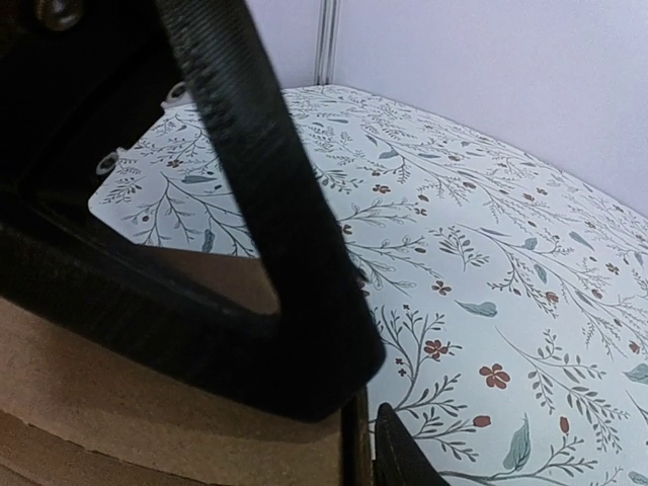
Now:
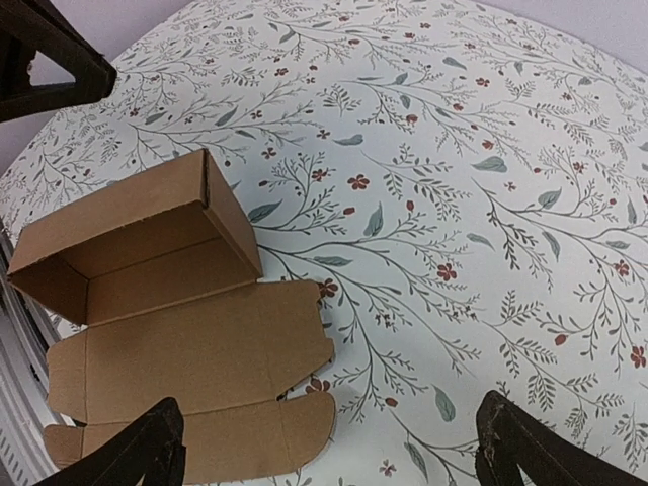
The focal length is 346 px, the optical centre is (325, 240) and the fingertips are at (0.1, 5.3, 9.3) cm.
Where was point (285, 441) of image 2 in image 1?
out of view
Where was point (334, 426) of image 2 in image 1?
out of view
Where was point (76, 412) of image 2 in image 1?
out of view
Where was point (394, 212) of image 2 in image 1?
[544, 433]
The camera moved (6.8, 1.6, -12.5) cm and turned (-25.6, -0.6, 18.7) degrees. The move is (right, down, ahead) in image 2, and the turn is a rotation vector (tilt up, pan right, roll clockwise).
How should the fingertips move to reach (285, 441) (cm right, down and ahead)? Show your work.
Match in image 1: out of view, so can't triangulate
Estimated depth ≈ 18.9 cm
Right of the camera ≈ -2.5 cm
Down from the camera ≈ 12.5 cm
From the fingertips = (right, down, depth) - fingertips = (-2.5, 12.5, 18.9) - (0.1, 5.3, 9.3) = (-2.6, 7.2, 9.6) cm
Between the fingers? no
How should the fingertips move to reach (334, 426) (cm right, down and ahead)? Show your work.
Match in image 1: out of view, so can't triangulate
Estimated depth ≈ 19.7 cm
Right of the camera ≈ 0.6 cm
Down from the camera ≈ 11.7 cm
From the fingertips = (right, down, depth) - fingertips = (0.6, 11.7, 19.7) - (0.1, 5.3, 9.3) = (0.5, 6.4, 10.4) cm
Between the fingers? no
